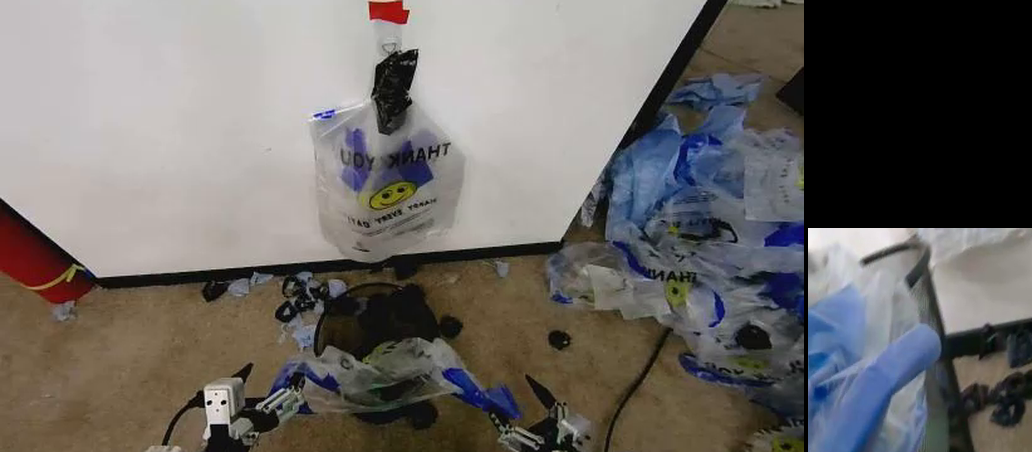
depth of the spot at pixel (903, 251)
369 mm
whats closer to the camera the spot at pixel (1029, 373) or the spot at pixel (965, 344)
The spot at pixel (1029, 373)
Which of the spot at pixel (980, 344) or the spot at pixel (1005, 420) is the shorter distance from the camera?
The spot at pixel (1005, 420)
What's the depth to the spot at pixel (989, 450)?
440 mm
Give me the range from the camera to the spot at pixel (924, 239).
466 mm
